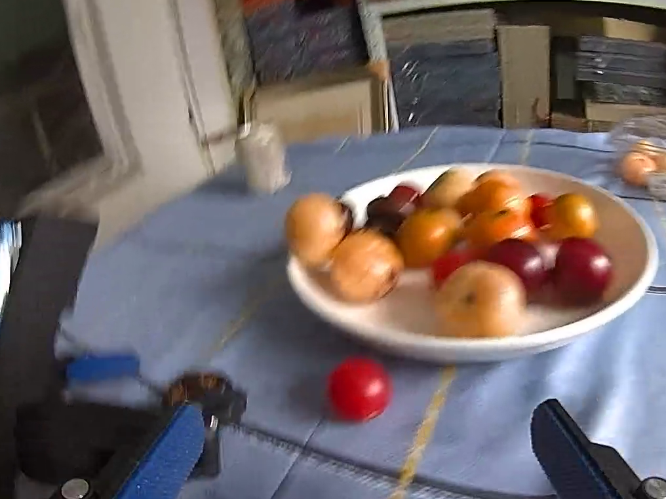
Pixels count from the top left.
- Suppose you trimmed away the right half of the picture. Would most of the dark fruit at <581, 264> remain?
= no
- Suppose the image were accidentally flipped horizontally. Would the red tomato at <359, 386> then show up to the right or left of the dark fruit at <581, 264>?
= right
